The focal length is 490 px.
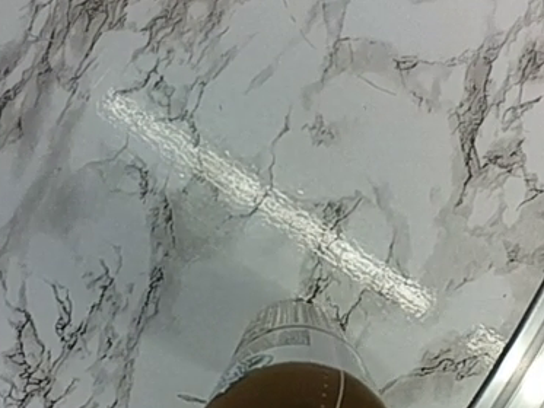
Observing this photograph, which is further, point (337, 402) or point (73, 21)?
point (73, 21)

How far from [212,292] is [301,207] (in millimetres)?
61

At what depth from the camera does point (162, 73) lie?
254mm

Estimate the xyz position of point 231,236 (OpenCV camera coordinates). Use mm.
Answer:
(-20, 16, 245)

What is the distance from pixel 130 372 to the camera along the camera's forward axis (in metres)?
0.24

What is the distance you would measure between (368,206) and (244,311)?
0.267 ft

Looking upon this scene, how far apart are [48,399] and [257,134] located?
0.605 ft

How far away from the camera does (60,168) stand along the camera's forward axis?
0.25 meters

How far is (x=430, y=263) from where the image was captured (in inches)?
9.52

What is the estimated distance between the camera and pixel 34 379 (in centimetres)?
24.0

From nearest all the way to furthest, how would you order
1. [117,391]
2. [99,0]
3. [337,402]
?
1. [337,402]
2. [117,391]
3. [99,0]

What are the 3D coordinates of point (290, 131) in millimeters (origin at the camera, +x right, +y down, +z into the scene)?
(10, -37, 249)

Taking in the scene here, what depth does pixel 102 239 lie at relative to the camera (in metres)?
0.25

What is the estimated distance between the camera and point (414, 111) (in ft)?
0.82

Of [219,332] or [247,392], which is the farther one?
[219,332]

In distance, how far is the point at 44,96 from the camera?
10.02 inches

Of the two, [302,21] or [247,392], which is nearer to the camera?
[247,392]

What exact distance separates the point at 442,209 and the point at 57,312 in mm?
211

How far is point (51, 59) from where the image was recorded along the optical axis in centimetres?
25.7

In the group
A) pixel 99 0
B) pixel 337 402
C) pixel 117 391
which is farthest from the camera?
pixel 99 0

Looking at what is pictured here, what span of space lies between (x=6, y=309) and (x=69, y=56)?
14.6 cm

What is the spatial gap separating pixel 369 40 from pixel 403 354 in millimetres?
167

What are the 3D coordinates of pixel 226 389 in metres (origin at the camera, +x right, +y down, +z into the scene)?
(-0.011, 0.043, 0.108)
